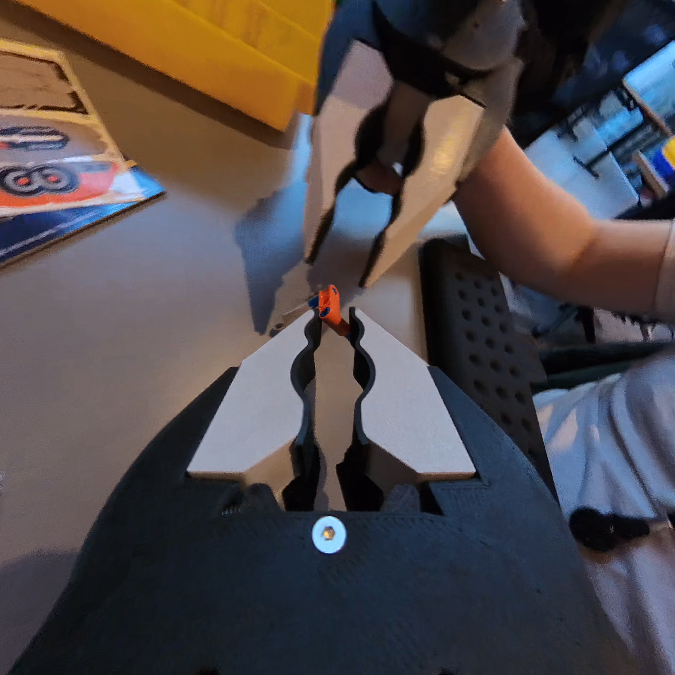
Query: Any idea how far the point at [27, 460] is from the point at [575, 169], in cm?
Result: Just about 533.3 centimetres.
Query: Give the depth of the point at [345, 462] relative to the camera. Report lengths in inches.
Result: Roughly 6.7 inches.
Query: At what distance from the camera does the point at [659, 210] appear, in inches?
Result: Estimated at 50.0 inches.
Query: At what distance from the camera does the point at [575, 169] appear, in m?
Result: Depth: 3.706 metres.
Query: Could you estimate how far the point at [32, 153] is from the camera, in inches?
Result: 6.2 inches.
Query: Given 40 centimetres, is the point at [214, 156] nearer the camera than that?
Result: yes
